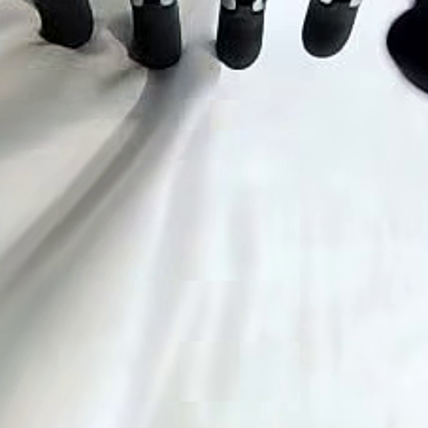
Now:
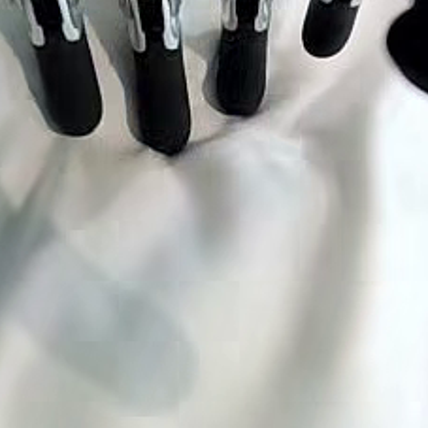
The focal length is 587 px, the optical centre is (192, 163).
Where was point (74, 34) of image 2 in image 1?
moved
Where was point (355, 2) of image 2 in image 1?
on the gripper
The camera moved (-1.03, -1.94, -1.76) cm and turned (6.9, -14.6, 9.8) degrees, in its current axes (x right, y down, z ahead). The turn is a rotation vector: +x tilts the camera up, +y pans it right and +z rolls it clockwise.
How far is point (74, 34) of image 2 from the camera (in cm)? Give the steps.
Same point in image 1: it moved, so can't triangulate
Estimated depth: about 13.2 cm
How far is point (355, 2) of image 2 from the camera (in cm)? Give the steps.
Same point in image 1: it moves with the camera, so can't triangulate
Estimated depth: about 14.7 cm
